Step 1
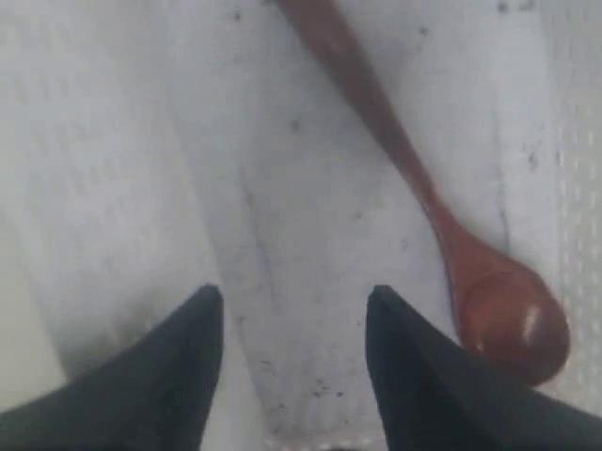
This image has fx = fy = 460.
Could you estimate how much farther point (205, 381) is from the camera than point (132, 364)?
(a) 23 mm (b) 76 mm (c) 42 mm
(a)
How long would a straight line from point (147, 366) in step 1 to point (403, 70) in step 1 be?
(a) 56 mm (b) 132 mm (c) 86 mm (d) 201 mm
(b)
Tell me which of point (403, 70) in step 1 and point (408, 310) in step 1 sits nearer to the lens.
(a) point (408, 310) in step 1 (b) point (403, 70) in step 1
(a)
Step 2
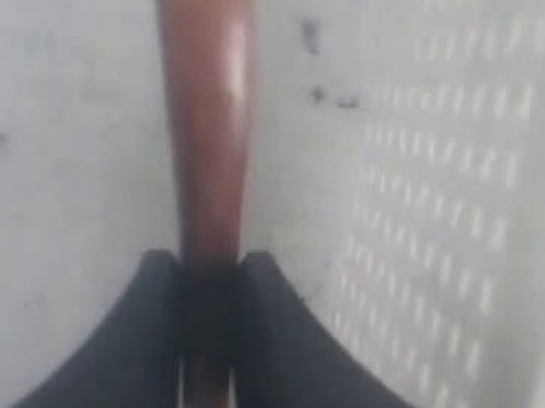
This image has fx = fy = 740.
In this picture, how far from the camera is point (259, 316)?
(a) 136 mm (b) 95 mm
(b)
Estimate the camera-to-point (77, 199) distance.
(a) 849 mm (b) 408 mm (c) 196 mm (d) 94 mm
(c)
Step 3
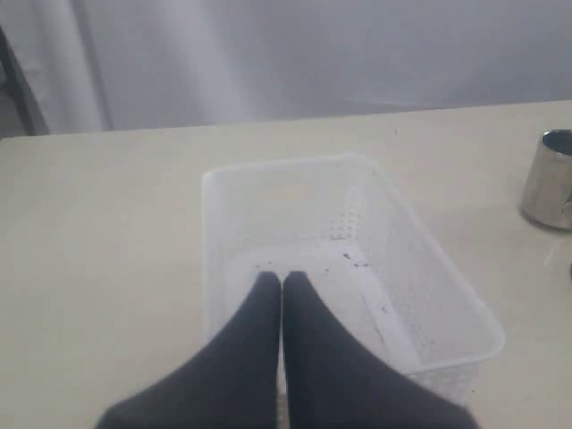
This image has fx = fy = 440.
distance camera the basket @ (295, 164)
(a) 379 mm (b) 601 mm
(a)
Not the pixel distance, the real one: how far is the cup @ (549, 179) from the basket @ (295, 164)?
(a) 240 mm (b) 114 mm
(a)
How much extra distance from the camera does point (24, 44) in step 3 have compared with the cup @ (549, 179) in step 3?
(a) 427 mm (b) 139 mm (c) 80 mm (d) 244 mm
(d)
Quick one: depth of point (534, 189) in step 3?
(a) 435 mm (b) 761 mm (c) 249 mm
(a)
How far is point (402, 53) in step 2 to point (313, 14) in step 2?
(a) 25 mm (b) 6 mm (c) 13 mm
(a)
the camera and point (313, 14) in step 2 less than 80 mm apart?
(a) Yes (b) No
(b)
